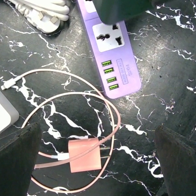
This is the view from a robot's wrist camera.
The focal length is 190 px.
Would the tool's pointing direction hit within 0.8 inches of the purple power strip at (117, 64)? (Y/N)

N

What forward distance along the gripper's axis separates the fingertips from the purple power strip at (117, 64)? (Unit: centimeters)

11.3 centimeters

